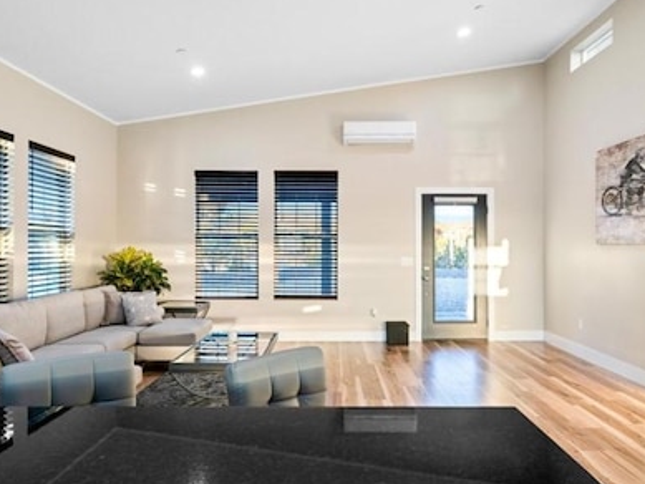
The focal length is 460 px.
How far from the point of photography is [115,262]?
19.1 ft

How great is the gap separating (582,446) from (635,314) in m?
2.09

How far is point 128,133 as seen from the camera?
6435mm

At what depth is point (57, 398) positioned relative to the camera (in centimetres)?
140

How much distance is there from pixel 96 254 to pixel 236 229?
5.93 ft

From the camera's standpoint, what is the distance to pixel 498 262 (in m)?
6.38

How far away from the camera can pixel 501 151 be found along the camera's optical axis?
636 cm

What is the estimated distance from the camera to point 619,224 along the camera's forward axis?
15.3 ft

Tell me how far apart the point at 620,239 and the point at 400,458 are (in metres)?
4.79

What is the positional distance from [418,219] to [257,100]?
2.75 meters

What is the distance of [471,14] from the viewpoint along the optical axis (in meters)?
4.63

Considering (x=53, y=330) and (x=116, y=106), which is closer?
(x=53, y=330)

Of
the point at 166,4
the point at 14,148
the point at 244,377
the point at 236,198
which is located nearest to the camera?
the point at 244,377

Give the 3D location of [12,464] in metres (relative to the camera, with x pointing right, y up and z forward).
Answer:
(-0.54, -0.39, 0.79)

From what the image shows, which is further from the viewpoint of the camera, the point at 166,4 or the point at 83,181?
the point at 83,181

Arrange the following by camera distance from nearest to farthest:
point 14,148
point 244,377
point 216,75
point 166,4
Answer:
point 244,377
point 166,4
point 14,148
point 216,75

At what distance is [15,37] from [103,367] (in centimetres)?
371

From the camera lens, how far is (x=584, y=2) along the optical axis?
477 centimetres

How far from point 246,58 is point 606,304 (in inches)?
183

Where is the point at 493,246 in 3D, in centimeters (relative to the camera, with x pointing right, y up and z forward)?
(236, -6, 637)

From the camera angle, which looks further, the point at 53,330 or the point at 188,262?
the point at 188,262

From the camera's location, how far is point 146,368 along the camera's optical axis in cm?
473

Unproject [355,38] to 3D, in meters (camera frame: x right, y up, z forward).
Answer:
(0.34, 2.11, 4.79)
